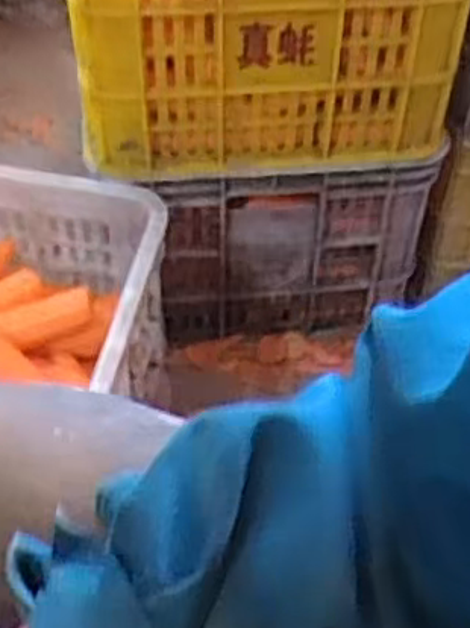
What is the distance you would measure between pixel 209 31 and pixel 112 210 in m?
0.20

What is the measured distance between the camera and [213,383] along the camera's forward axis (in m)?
1.01

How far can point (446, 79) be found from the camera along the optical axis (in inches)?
32.35

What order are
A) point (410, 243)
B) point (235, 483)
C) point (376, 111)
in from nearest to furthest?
point (235, 483) → point (376, 111) → point (410, 243)

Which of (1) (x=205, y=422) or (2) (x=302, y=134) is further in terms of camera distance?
(2) (x=302, y=134)

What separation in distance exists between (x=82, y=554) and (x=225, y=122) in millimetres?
578

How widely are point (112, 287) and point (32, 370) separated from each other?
0.13 metres

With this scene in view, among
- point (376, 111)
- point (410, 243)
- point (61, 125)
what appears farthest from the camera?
point (61, 125)

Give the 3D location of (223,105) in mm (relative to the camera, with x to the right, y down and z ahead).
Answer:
(-10, -187, 819)

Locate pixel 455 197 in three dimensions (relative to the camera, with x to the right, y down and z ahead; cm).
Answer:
(23.2, -12.2, 96.0)

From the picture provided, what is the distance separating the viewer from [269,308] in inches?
40.59

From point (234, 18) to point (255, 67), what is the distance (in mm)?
55

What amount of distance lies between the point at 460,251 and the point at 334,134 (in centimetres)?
25.5

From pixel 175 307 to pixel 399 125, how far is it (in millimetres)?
323

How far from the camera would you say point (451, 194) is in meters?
0.96

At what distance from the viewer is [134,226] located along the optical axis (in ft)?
2.86

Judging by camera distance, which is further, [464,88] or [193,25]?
[464,88]

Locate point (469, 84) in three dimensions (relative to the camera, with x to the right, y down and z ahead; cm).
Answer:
(21.8, -21.4, 84.4)

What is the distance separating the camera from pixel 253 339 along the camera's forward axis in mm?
1054

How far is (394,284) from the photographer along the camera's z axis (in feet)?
3.37

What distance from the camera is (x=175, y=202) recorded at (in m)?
0.90

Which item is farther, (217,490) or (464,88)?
(464,88)

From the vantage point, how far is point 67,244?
0.92 meters
